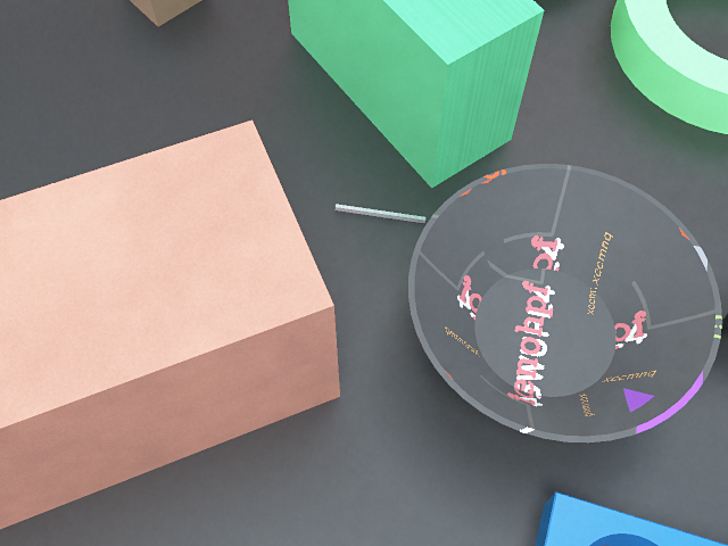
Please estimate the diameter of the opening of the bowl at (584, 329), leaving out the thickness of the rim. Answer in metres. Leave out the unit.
0.103
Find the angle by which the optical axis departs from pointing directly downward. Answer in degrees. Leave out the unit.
28
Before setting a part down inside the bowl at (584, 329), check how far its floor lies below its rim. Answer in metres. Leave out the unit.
0.033
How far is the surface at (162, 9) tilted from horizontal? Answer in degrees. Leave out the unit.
90
